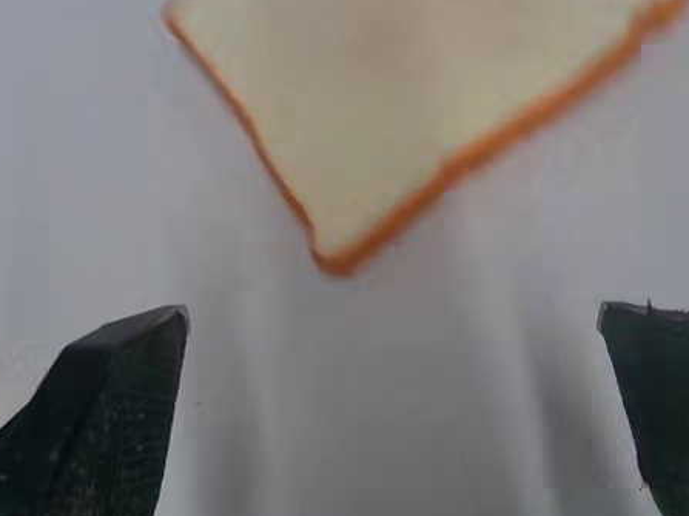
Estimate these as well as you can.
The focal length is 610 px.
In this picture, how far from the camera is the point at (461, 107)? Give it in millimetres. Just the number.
155
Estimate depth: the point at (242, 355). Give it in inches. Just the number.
6.3
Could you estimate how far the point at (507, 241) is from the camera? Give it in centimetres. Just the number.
15.0
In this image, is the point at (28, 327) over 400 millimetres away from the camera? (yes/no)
No
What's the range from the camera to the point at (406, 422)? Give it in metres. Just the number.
0.144
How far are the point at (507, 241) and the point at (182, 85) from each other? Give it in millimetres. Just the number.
113
